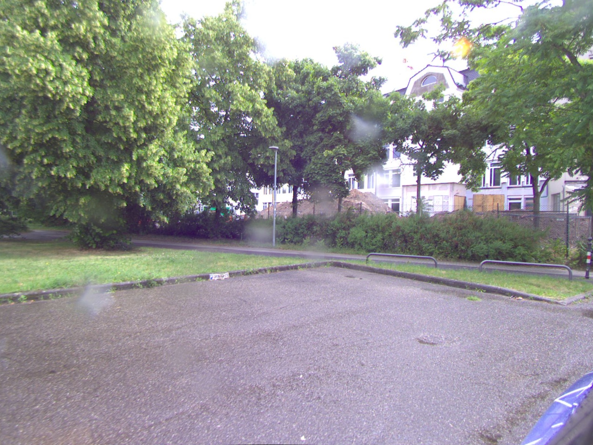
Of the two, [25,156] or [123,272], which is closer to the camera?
[123,272]

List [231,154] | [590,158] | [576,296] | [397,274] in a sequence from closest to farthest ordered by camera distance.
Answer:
[576,296] → [397,274] → [590,158] → [231,154]

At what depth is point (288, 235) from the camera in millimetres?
18423

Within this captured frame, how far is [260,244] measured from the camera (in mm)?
17448

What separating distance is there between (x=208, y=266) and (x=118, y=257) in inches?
152

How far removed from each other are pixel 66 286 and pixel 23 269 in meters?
2.92

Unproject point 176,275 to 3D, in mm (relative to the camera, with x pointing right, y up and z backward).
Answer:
(-2665, -1130, -8012)

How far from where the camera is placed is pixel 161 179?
1217 cm

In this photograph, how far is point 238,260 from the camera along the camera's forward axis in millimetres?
10771

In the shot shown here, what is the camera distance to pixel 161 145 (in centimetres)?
1319

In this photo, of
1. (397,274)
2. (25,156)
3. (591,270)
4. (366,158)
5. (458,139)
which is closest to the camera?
(397,274)

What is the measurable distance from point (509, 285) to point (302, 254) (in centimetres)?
734

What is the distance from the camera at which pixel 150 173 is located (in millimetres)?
11588

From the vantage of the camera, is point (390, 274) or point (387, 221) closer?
point (390, 274)

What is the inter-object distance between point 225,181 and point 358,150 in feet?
21.4

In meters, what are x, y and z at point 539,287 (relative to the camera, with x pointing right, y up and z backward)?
(4.91, -1.26, -7.86)

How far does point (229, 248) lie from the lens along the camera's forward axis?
15.6 m

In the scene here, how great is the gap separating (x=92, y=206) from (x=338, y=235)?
9.90 meters

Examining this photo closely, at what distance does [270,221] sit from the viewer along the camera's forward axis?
1924 cm

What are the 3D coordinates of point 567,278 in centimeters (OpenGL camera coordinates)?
(649, -129, -933)

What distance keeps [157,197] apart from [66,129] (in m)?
3.40

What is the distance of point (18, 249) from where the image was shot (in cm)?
1314

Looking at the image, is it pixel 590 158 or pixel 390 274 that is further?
pixel 590 158
